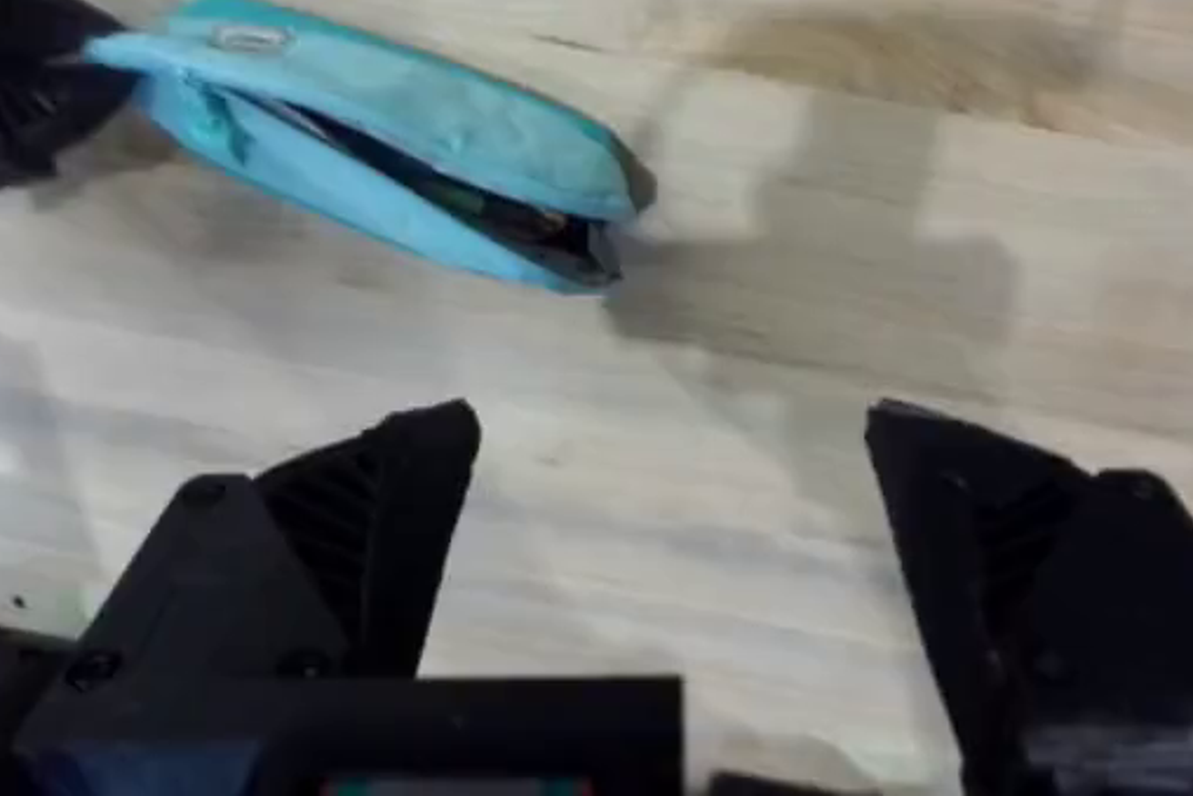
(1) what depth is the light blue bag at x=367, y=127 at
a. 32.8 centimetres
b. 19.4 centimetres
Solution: a.
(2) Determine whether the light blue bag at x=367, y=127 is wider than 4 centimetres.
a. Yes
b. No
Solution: a.
